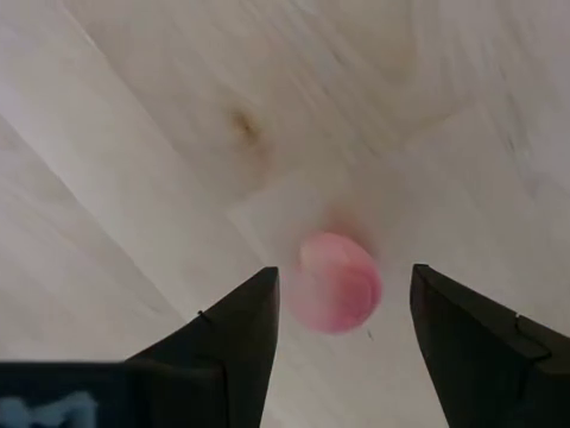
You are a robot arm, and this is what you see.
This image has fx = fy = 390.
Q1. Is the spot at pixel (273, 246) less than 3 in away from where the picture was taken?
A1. no

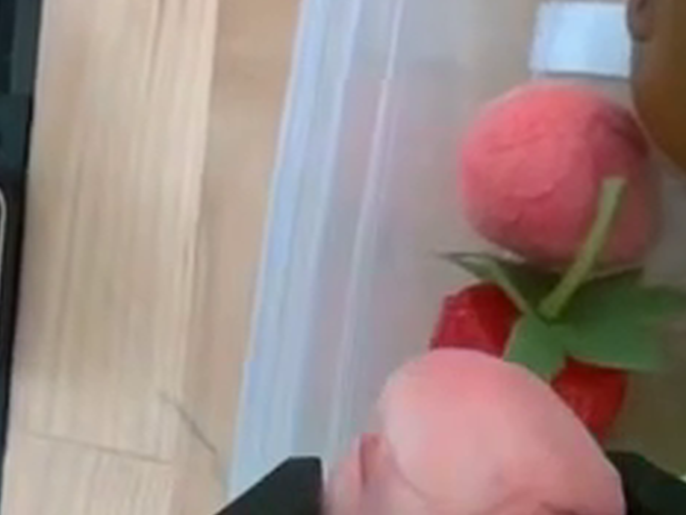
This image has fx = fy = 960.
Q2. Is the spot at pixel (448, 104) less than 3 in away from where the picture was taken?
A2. no

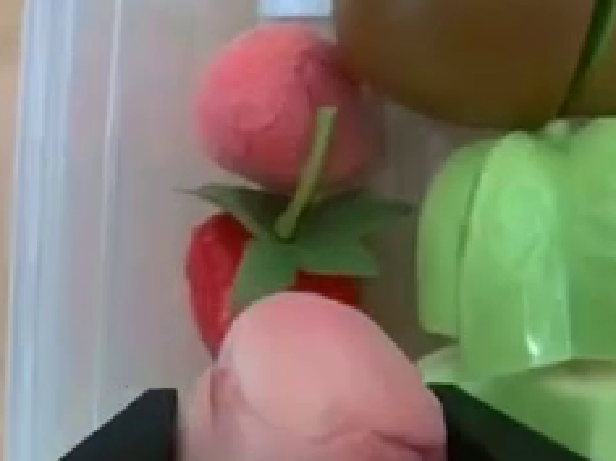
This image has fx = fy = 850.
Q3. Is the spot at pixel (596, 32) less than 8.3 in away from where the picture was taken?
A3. yes

